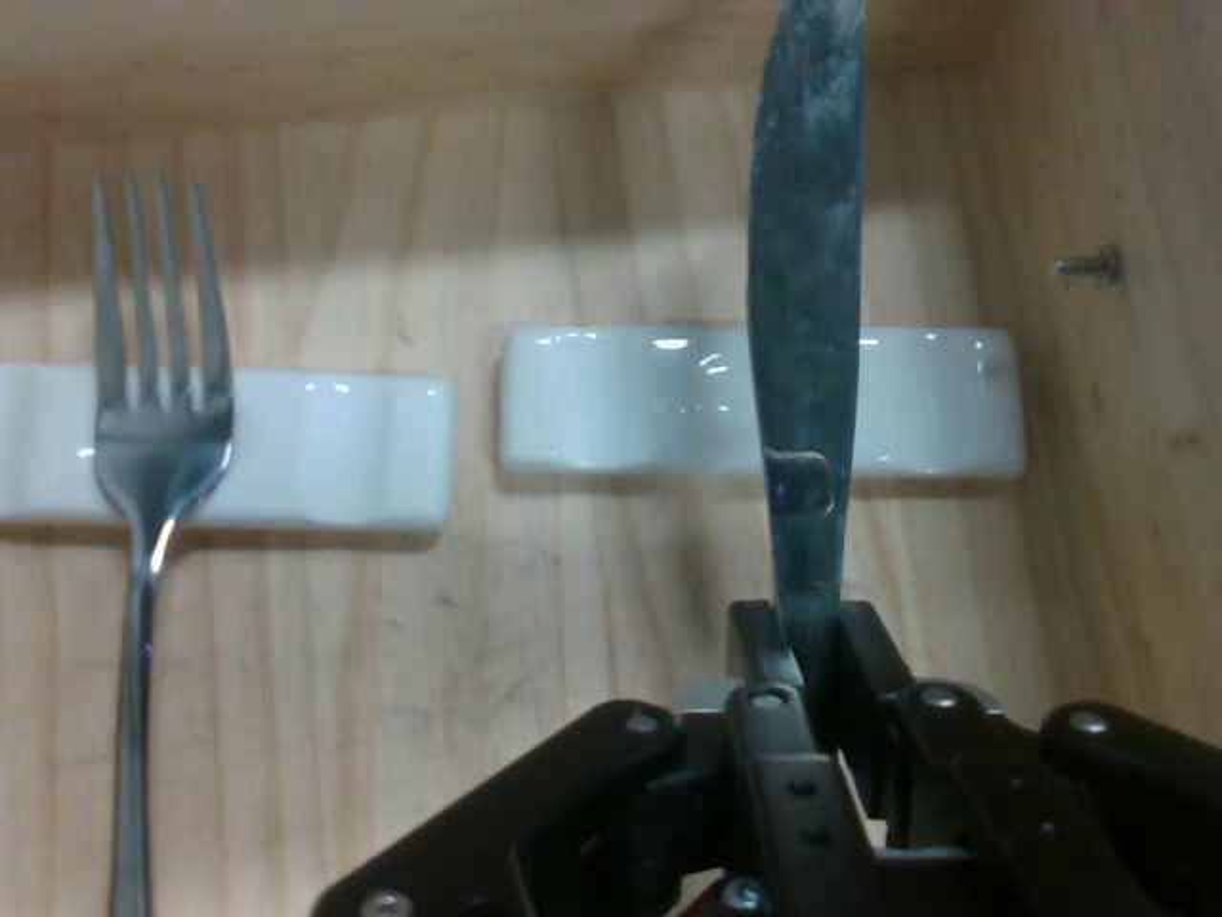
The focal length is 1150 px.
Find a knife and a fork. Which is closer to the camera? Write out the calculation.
Knife: pixel (804, 237), depth ~ 16.4 cm
Fork: pixel (163, 444), depth ~ 24.9 cm
Depths: 16.4 < 24.9
Closer: knife
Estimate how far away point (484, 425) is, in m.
0.265
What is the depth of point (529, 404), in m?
0.260
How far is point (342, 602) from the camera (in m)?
0.254
